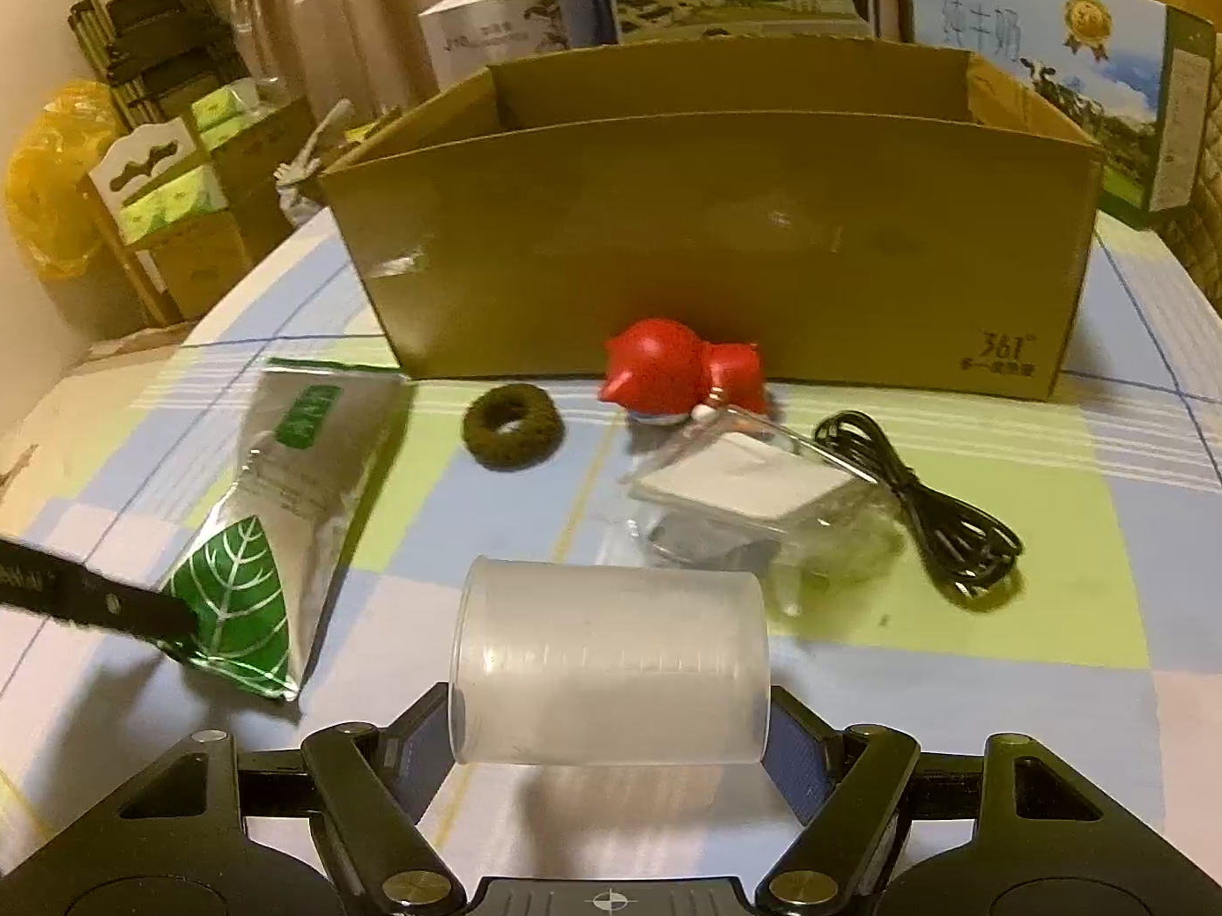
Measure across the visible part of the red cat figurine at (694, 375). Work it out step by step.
Actual size ~ 6.4 cm
Edge pixels: (608, 361), (763, 387)
Size in the image = sqrt((763 - 608)**2 + (387 - 361)**2) = 157 px
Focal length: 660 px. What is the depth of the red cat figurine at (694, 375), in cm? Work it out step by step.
Depth = focal length * actual size / size in the image = 660 * 6.4 / 157 = 26.9 cm
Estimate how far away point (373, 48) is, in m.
1.268
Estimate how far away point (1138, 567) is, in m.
0.196
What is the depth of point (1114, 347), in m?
0.279
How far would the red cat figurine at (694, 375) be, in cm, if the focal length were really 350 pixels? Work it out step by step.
Depth = focal length * actual size / size in the image = 350 * 6.4 / 157 = 14.3 cm
